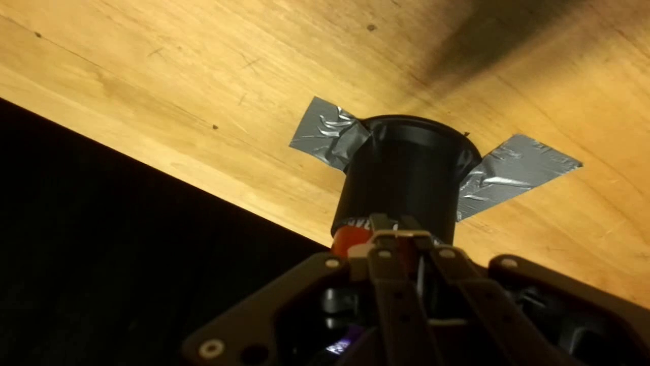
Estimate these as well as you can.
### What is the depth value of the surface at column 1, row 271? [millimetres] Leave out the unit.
585

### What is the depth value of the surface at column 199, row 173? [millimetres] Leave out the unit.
391

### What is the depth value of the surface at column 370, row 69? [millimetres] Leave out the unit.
205

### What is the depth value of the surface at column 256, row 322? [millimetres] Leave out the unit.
91

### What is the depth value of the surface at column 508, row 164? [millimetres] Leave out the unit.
240

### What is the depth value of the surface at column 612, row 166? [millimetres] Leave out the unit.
217

